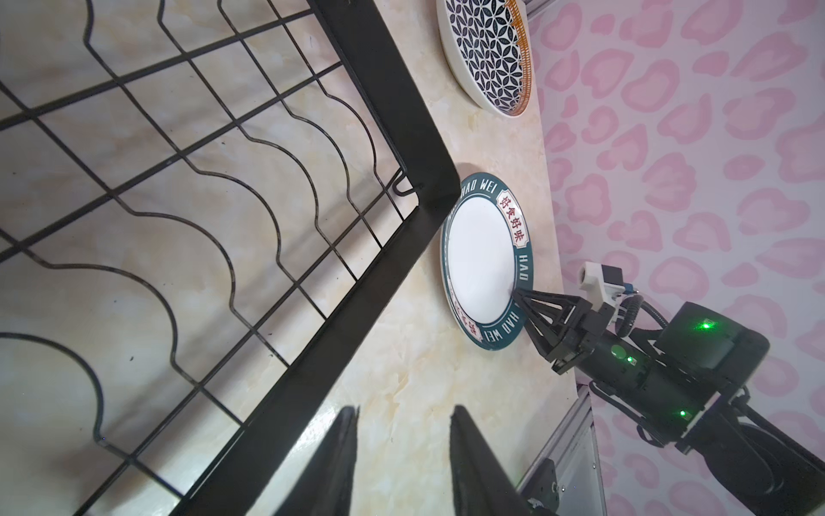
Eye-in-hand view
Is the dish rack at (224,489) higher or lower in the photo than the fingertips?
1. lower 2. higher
1
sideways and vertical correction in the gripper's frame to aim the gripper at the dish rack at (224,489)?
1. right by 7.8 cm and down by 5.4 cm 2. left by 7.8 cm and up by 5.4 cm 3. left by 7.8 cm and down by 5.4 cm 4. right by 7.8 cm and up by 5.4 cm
3
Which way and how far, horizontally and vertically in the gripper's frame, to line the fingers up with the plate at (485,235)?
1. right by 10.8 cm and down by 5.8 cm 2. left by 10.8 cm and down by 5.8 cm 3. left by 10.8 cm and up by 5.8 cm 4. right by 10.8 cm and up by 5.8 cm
1
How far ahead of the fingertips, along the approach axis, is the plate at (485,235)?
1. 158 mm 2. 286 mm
2
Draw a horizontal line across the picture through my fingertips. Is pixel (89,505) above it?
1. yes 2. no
2
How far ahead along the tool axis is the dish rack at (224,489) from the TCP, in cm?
0.7 cm.
